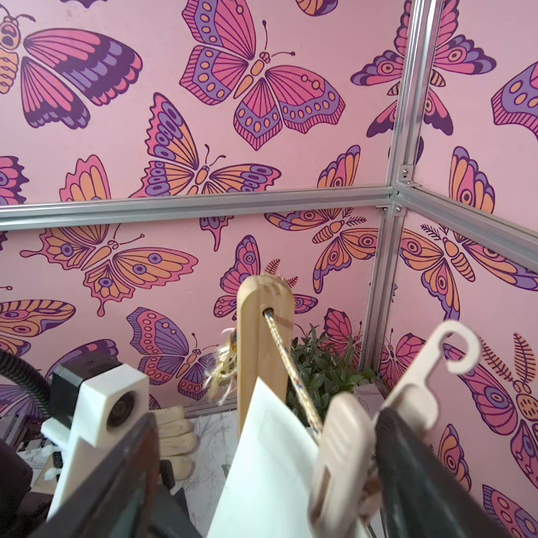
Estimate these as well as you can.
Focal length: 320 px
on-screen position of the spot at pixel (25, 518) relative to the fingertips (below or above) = below
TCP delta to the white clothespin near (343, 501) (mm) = 21 to the right, 11 down, 12 back
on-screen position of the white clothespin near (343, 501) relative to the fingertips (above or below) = below
